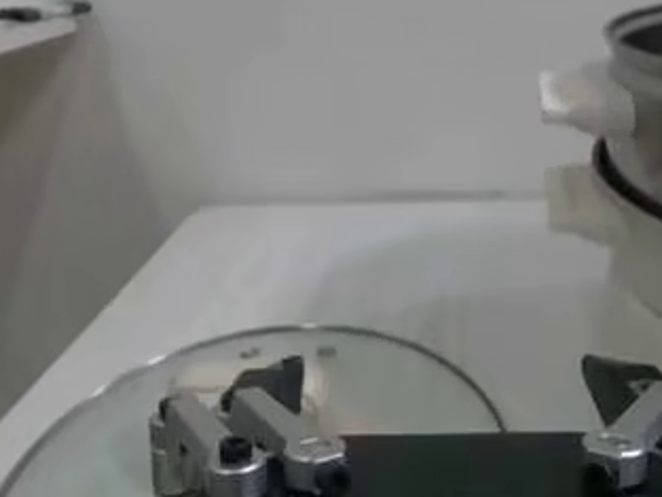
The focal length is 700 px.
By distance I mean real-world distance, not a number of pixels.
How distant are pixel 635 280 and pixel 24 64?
2.108 ft

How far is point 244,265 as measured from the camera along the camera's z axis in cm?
63.1

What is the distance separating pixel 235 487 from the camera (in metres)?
0.164

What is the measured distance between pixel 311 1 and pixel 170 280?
291 mm

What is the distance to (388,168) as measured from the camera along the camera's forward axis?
2.360ft

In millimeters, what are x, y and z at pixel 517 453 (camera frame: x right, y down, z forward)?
(46, 50, 171)

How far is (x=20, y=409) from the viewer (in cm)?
48.5

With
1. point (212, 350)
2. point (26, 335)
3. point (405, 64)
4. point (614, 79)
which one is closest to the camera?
point (614, 79)

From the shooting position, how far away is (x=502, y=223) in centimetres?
65.4

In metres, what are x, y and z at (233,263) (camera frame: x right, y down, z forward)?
(-0.085, 0.012, 0.638)

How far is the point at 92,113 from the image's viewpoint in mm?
746

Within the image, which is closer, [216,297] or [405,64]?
[216,297]

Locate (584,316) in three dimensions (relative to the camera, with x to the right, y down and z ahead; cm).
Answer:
(18.9, 5.0, 50.2)

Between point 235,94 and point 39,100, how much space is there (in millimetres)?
209

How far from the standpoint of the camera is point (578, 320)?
0.498 meters

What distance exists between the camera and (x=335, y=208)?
72.3 cm

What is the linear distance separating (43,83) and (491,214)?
478 mm

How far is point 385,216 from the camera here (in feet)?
2.280

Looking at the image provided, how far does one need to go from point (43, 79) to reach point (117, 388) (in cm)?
39.8

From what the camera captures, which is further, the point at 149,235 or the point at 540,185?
the point at 149,235

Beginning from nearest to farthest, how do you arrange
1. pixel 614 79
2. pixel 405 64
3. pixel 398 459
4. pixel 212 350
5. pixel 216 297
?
pixel 398 459
pixel 614 79
pixel 212 350
pixel 216 297
pixel 405 64

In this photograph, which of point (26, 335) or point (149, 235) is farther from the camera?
point (26, 335)

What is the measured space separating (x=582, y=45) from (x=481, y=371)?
0.352 metres
